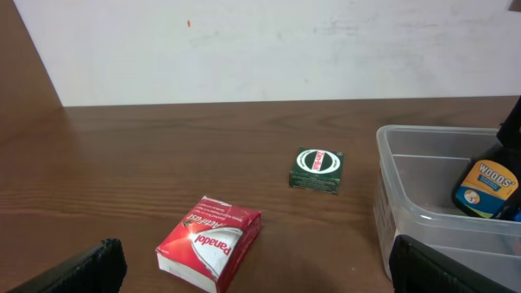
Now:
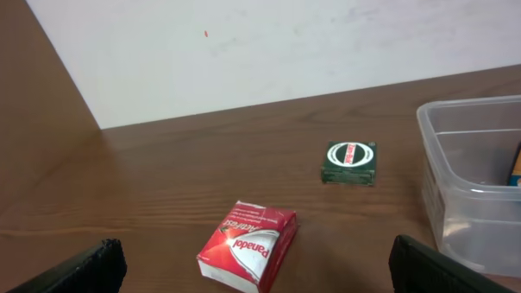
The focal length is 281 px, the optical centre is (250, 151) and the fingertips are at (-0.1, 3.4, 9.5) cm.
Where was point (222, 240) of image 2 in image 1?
[185, 234]
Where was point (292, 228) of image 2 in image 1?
[256, 228]
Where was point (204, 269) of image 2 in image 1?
[162, 262]
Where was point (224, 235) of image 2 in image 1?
[187, 229]
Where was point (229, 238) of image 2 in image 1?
[191, 232]
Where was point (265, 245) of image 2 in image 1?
[227, 242]
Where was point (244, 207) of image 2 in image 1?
[210, 203]
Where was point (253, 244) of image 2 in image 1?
[215, 241]
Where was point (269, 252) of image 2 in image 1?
[231, 250]
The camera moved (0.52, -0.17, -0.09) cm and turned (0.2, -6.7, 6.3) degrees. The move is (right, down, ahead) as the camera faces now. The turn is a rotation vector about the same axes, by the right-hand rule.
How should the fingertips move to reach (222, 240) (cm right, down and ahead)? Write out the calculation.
Match in image 1: (185, 234)
Lens distortion: small
Corrected for the turn = (185, 234) rotated by (-0.2, 6.7, -6.3) degrees = (228, 238)
Parallax in x = 228 − 222 = 6 px, too small to triangulate
Estimated depth ≈ 27.7 cm
Right of the camera = (x − centre x) × depth ÷ focal length = (222 − 250) × 27.7 ÷ 281 = -2.8 cm
Down from the camera = (y − centre y) × depth ÷ focal length = (240 − 151) × 27.7 ÷ 281 = 8.8 cm
Offset = (right, down, depth) − fingertips = (-2.8, 8.8, 27.7) − (-0.1, 3.4, 9.5) = (-2.7, 5.4, 18.2) cm
Would the fingertips close on that exact spot? no
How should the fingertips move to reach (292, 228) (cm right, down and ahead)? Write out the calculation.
Match in image 1: (256, 228)
Lens distortion: small
Corrected for the turn = (256, 228) rotated by (-0.2, 6.7, -6.3) degrees = (298, 227)
Parallax in x = 298 − 292 = 6 px, too small to triangulate
Estimated depth ≈ 29.5 cm
Right of the camera = (x − centre x) × depth ÷ focal length = (292 − 250) × 29.5 ÷ 281 = 4.4 cm
Down from the camera = (y − centre y) × depth ÷ focal length = (228 − 151) × 29.5 ÷ 281 = 8.1 cm
Offset = (right, down, depth) − fingertips = (4.4, 8.1, 29.5) − (-0.1, 3.4, 9.5) = (4.5, 4.7, 20.0) cm
Would the fingertips close on that exact spot? no
